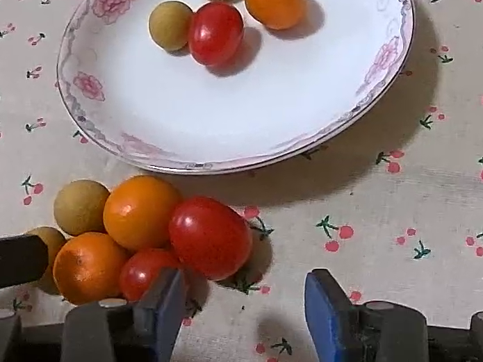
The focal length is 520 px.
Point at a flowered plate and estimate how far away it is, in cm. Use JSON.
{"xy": [166, 114], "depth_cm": 26.8}
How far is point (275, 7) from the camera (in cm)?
26.5
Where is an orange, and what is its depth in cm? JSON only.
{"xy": [139, 208], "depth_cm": 22.0}
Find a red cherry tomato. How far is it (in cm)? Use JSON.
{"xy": [212, 240], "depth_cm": 20.8}
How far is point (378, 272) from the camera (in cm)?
21.2
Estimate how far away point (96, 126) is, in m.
0.243
